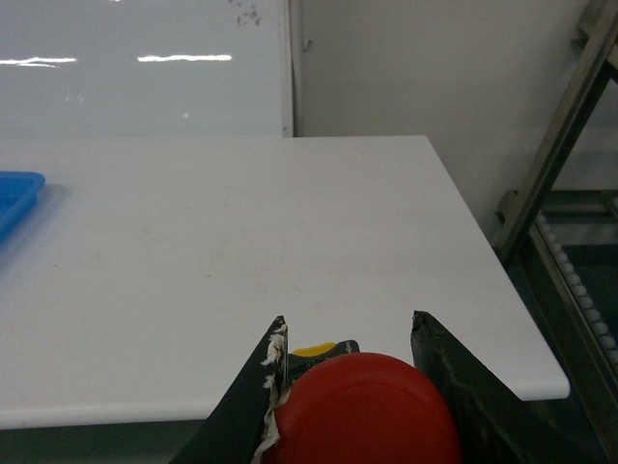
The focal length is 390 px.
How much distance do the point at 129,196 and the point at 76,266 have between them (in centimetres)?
13.8

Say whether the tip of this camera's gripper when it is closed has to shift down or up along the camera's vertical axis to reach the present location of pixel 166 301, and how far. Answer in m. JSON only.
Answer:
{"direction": "down", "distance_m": 0.041}

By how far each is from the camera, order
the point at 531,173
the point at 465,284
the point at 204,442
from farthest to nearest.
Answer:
the point at 531,173, the point at 465,284, the point at 204,442

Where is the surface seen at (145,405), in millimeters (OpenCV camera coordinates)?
(-147, 140, 333)

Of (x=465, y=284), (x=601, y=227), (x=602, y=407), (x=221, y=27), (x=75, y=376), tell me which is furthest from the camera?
(x=601, y=227)

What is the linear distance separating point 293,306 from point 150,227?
0.748ft

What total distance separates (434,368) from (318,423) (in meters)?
0.031

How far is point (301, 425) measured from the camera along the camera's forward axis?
6.7 centimetres

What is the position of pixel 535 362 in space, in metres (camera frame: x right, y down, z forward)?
(0.211, 0.117, 0.375)

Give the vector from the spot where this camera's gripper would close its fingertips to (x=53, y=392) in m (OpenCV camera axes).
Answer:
(-0.239, 0.109, 0.239)

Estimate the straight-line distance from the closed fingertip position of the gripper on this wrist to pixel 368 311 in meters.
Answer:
0.320

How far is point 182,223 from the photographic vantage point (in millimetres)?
512

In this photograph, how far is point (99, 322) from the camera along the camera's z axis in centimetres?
39.6

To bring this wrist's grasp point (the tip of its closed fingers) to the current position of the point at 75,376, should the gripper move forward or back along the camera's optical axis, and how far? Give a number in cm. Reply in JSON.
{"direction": "forward", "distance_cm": 25.1}

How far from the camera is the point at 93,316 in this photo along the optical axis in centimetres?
40.1

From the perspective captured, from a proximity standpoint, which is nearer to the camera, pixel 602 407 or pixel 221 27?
pixel 221 27

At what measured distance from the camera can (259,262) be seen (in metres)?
0.461

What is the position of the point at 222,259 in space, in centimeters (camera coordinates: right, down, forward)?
(-11.3, 2.1, 46.3)

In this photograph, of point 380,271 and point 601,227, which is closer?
point 380,271

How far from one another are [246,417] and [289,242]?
425 mm

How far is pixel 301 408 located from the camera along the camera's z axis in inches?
2.67

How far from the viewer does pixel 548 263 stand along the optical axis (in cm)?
101.7

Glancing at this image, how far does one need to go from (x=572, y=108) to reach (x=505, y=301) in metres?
0.646

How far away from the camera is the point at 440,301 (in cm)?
42.8

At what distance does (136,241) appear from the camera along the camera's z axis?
1.591 feet

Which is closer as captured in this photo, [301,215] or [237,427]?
[237,427]

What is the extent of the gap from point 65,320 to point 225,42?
0.480m
